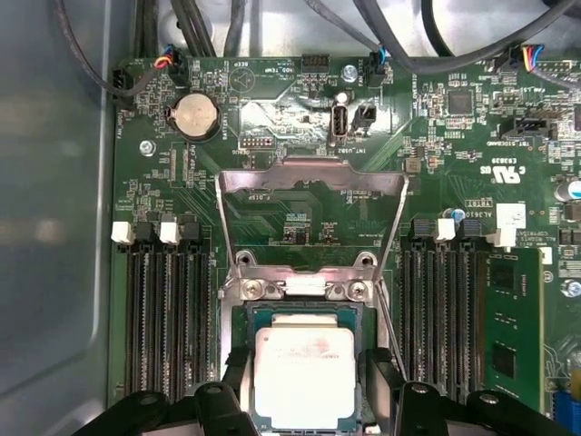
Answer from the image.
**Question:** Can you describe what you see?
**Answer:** I see a green computer motherboard in a metal case, with a processor in its socket, memory slots on both sides, some cables along the top and black gripper fingers at the bottom.

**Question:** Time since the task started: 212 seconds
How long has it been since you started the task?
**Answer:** It has been 212 seconds since I started the task.

**Question:** Compute the depth of the cpu seen at 303,381 in camera coordinates.
**Answer:** From where the picture was taken, the cpu seen at 303,381 is about 15.3cm away.

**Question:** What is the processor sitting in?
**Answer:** The processor is sitting in a socket on the green motherboard.

**Question:** Compare the depth of the spot at 199,416 and the spot at 145,377; which is closer to the camera?
**Answer:** Measured from the camera, the closer of the spot at 199,416 and the spot at 145,377 is the spot at 199,416.

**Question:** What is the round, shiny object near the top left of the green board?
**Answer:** A coin cell battery

